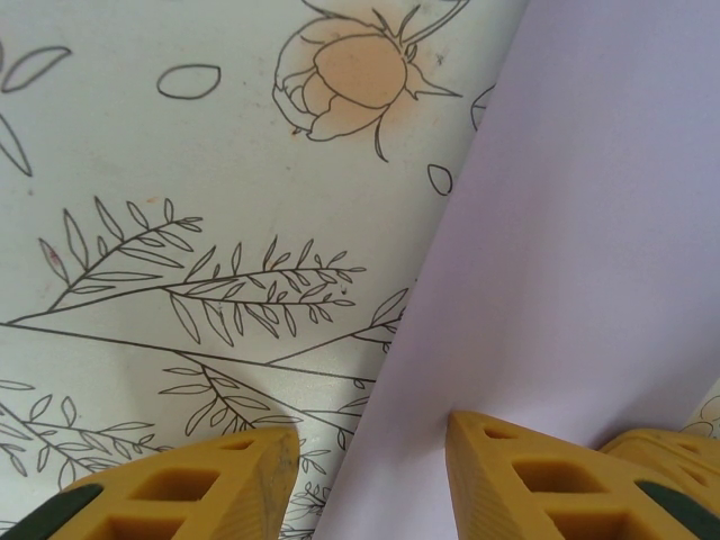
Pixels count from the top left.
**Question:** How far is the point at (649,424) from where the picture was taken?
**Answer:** Maybe 11.3 centimeters.

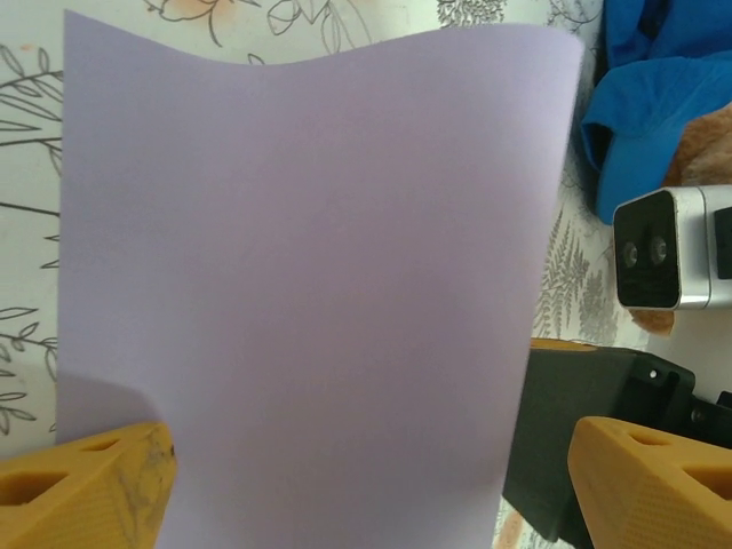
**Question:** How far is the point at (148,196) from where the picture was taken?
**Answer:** Maybe 8.7 centimeters.

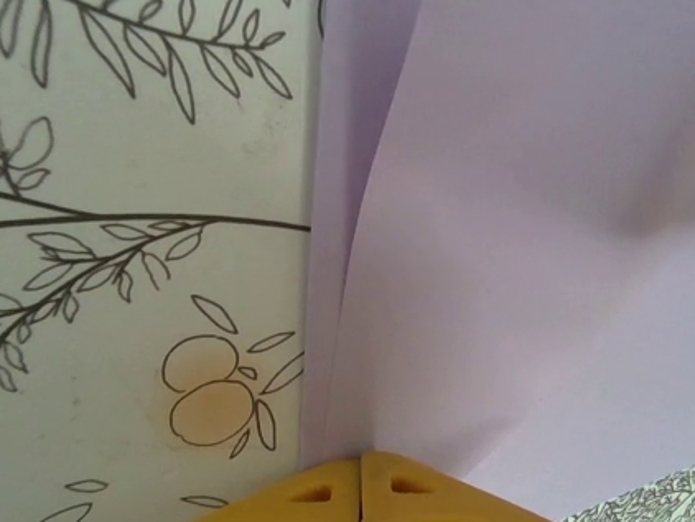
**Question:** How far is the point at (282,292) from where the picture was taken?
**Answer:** Maybe 7.5 centimeters.

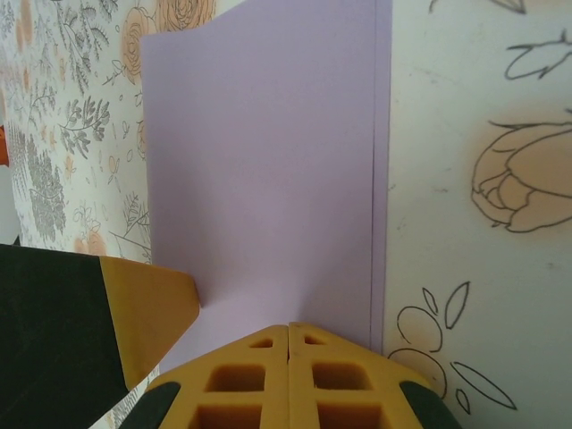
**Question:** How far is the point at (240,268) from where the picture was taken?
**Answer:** Maybe 11.0 centimeters.

